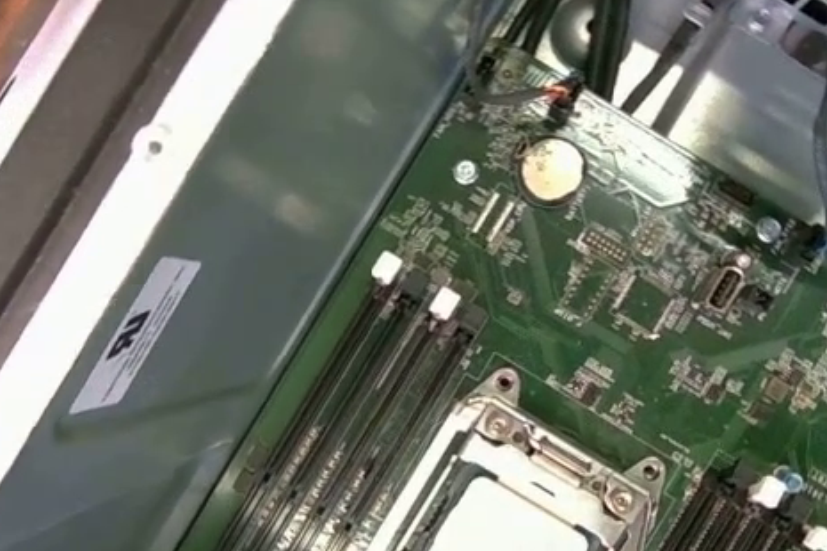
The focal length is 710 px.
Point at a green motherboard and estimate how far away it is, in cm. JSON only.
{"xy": [673, 322], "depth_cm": 23.0}
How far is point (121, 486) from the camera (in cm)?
15.6
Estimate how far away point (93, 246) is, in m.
0.08
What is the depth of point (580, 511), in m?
0.22
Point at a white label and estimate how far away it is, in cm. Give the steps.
Position in the image: (127, 349)
Endpoints: (91, 410), (180, 260)
Apparent size = √((180 − 91)² + (410 − 260)²) = 174 px
Real size ≈ 3.0 cm
Distance from the camera = focal length × real size / apparent size = 710 × 3.0 / 174 = 12.2 cm
